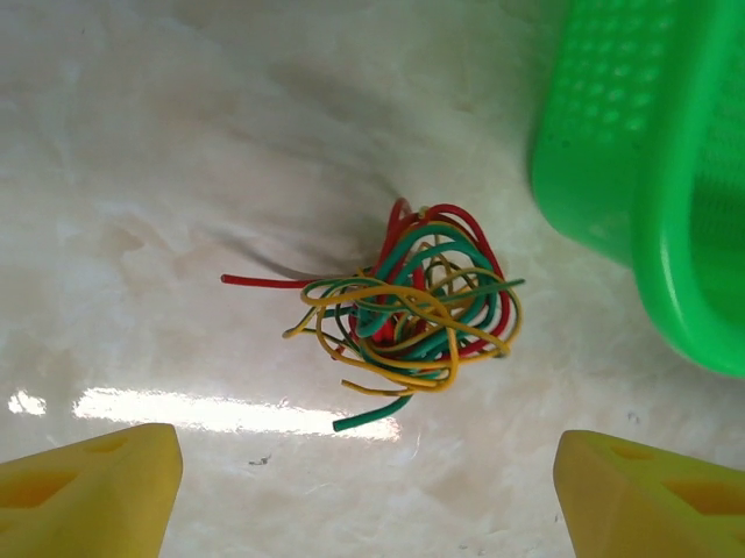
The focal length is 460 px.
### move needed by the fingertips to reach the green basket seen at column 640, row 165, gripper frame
right 7.2cm / up 4.7cm / forward 5.3cm

